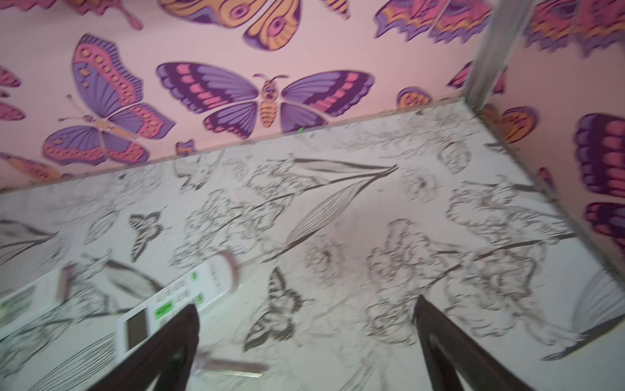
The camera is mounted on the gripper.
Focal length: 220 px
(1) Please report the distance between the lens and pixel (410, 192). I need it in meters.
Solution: Approximately 0.324 meters.
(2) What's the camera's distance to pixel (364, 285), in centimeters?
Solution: About 26.4 centimeters.
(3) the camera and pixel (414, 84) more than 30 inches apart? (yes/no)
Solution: no
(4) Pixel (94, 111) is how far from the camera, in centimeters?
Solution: Around 41.0 centimeters.
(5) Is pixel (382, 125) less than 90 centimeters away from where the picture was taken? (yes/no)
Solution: yes
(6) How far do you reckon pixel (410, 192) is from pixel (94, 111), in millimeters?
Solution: Somewhere around 575 millimeters.
